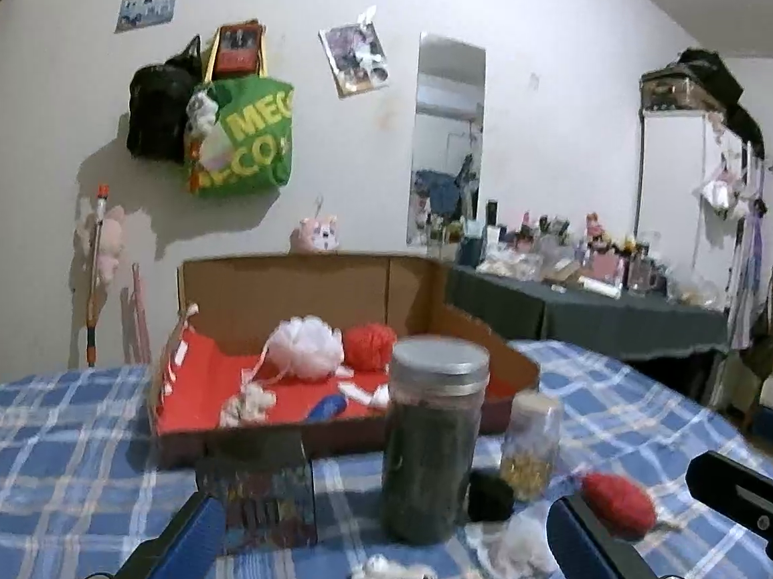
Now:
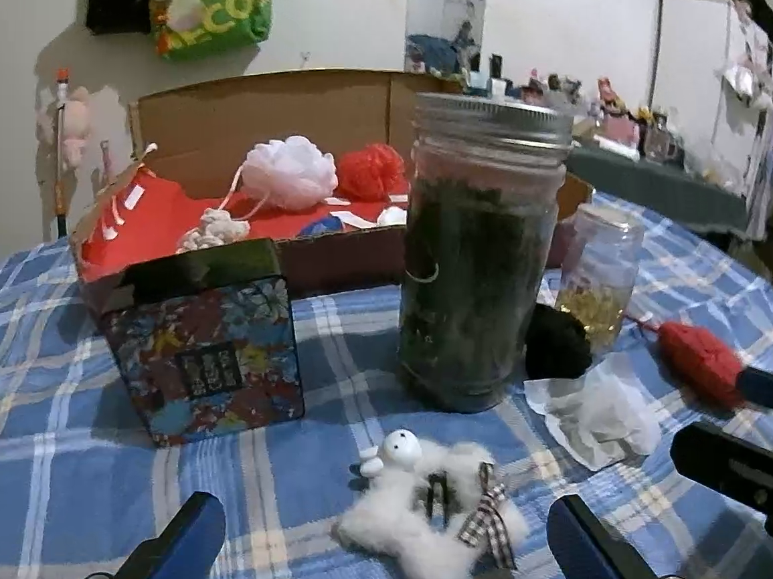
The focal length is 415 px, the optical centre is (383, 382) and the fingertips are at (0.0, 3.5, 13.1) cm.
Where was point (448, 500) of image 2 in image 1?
out of view
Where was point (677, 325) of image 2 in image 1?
[597, 475]
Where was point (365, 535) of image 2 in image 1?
out of view
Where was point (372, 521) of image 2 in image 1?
out of view
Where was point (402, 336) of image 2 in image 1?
[382, 495]
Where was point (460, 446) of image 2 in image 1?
[414, 567]
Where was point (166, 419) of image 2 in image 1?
[228, 540]
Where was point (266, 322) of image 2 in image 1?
[296, 488]
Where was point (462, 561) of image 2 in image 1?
out of view
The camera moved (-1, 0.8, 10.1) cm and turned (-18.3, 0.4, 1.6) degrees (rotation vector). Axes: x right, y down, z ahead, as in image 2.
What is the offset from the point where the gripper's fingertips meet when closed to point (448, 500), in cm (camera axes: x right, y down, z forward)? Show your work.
In image 1: out of view, so can't triangulate
Depth by eye ≈ 13.4 cm
Right of the camera ≈ 2.2 cm
Down from the camera ≈ 4.0 cm
Offset = (right, down, depth) − fingertips = (2.2, 4.0, 13.4) − (0.0, 3.5, 13.1) = (2.2, 0.5, 0.3) cm
If I closed now, would that point be between the fingertips? maybe
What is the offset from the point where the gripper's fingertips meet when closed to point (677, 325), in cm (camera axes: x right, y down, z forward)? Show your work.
In image 1: (597, 475)
Lens distortion: too large to triangulate
Depth by eye ≈ 20.8 cm
Right of the camera ≈ 18.3 cm
Down from the camera ≈ -3.5 cm
Offset = (right, down, depth) − fingertips = (18.3, -3.5, 20.8) − (0.0, 3.5, 13.1) = (18.3, -7.0, 7.7) cm
If I closed now, would that point be between the fingertips? no
